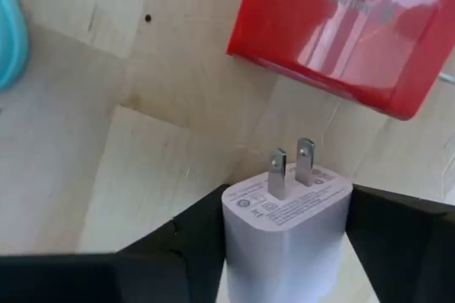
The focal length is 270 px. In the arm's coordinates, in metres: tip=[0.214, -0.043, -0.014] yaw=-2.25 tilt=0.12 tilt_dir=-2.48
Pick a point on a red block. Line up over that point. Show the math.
Red block: at (356, 50)
Where the gripper would land: (289, 196)
Offset right in the picture ≈ 0.009 m
Offset up in the picture ≈ 0.056 m
Picture right, in the arm's axes = (cos(yaw), sin(yaw)) = (cos(-2.25), sin(-2.25)) = (-0.628, -0.778)
Picture up, in the arm's axes = (-sin(yaw), cos(yaw)) = (0.778, -0.628)
Move = offset right * picture right + offset up * picture up = 0.009 * (-0.628, -0.778) + 0.056 * (0.778, -0.628) = (0.038, -0.042) m
Target = tip + move = (0.214, -0.043) + (0.038, -0.042) = (0.252, -0.085) m
Length of the move = sqrt(0.038^2 + (-0.042)^2) = 0.057 m
Lined up before the move (within 0.02 m)? 0.057 >= 0.02, so no
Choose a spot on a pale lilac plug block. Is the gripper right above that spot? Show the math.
Pale lilac plug block: at (284, 227)
Where the gripper would land: (289, 196)
Offset right in the picture ≈ -0.008 m
Offset up in the picture ≈ 0.010 m, ignoring height (the point only appears below the landing spot because of the viewpoint)
Picture right, in the arm's axes = (cos(yaw), sin(yaw)) = (cos(-2.25), sin(-2.25)) = (-0.628, -0.778)
Picture up, in the arm's axes = (-sin(yaw), cos(yaw)) = (0.778, -0.628)
Move = offset right * picture right + offset up * picture up = -0.008 * (-0.628, -0.778) + 0.010 * (0.778, -0.628) = (0.013, 0.000) m
Target = tip + move = (0.214, -0.043) + (0.013, 0.000) = (0.227, -0.043) m
Length of the move = sqrt(0.013^2 + 0.000^2) = 0.013 m
Lined up (within 0.02 m)? 0.013 < 0.02, so yes
